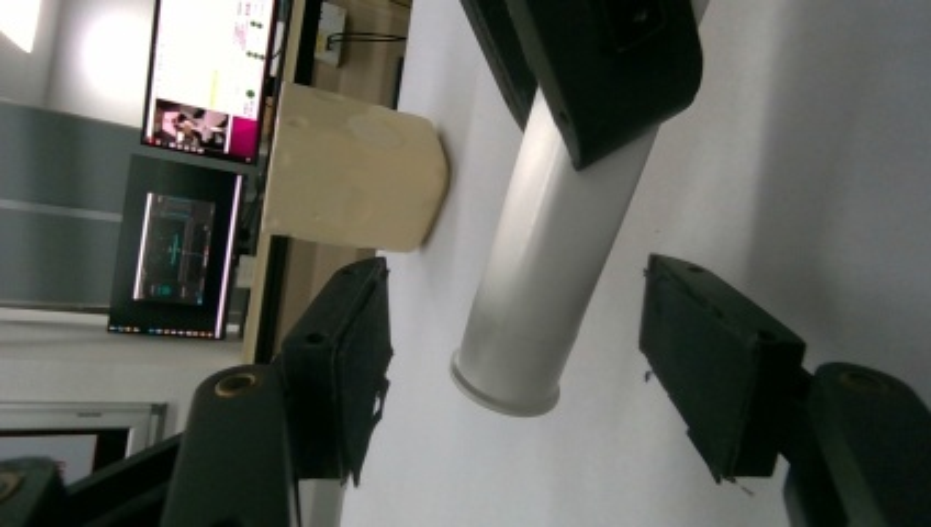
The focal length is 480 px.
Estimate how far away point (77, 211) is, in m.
1.664
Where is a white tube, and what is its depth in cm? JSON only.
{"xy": [563, 214], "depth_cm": 9.1}
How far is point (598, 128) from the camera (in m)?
0.076
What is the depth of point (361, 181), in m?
0.290
